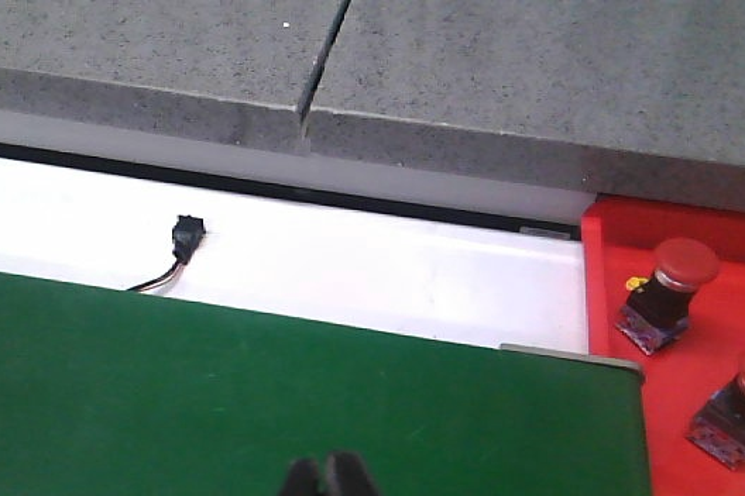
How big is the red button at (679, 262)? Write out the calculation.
True span ~ 3.7 cm
Edge pixels: (656, 262), (718, 262)
Span in pixels = 718 - 656 = 62 px
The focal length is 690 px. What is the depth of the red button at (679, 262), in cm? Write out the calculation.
Distance from the camera = focal length * true span / span in pixels = 690 * 3.7 / 62 = 41.2 cm
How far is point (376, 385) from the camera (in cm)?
37.8
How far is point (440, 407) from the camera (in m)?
0.370
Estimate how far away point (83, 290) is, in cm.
41.6
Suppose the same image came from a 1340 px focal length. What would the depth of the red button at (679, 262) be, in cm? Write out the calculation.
Distance from the camera = focal length * true span / span in pixels = 1340 * 3.7 / 62 = 80.0 cm
